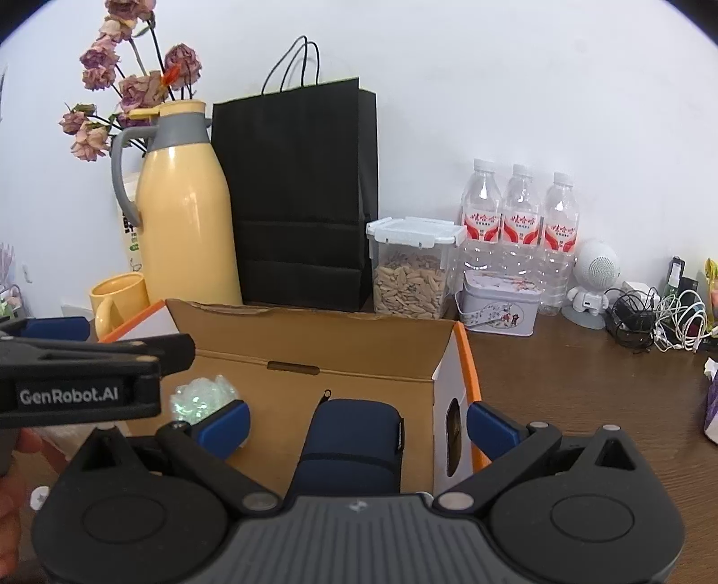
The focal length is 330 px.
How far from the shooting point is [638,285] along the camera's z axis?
1.376ft

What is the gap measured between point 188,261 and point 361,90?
0.31 meters

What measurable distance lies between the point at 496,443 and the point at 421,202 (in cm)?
46.9

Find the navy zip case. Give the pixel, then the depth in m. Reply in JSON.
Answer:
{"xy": [352, 443], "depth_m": 0.214}

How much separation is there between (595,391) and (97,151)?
80.1 centimetres

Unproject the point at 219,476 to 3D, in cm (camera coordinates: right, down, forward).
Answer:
(-3.1, 3.3, 6.3)

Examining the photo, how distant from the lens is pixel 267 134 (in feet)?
1.36

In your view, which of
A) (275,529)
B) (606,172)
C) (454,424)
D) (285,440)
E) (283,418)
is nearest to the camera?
(275,529)

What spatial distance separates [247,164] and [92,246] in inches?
27.40

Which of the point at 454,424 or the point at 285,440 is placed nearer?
the point at 454,424

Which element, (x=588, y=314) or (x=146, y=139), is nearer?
(x=146, y=139)

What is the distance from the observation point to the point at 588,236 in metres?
0.45

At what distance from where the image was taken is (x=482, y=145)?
1.441 ft

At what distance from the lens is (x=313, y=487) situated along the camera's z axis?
181 mm

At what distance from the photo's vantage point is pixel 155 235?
1.143 feet

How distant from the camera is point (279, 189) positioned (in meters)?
0.44

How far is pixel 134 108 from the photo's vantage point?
32.4 centimetres

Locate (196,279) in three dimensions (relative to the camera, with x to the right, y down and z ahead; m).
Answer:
(-0.209, -0.057, 0.388)
